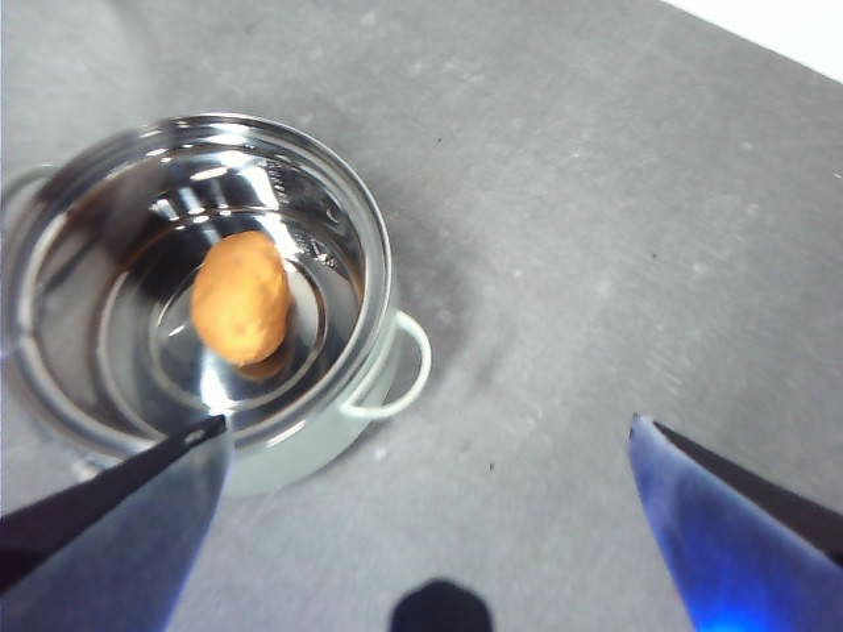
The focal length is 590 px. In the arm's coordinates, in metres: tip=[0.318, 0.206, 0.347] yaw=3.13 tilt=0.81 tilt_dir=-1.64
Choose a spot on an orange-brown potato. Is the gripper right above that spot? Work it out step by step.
Orange-brown potato: at (241, 298)
Where the gripper would land: (396, 540)
Gap right in the picture ≈ -0.109 m
Gap up in the picture ≈ 0.140 m
Picture right, in the arm's axes = (cos(yaw), sin(yaw)) = (cos(3.13), sin(3.13)) = (-1.000, 0.012)
Picture up, in the arm's axes = (-sin(yaw), cos(yaw)) = (-0.012, -1.000)
Move = gap right × picture right + gap up × picture up = -0.109 × (-1.000, 0.012) + 0.140 × (-0.012, -1.000) = (0.107, -0.141) m
New position = tip + move = (0.318, 0.206) + (0.107, -0.141) = (0.425, 0.065) m
Length of the move = √(0.107² + (-0.141)²) = 0.177 m
Lined up (within 0.02 m)? 0.177 ≥ 0.02, so no
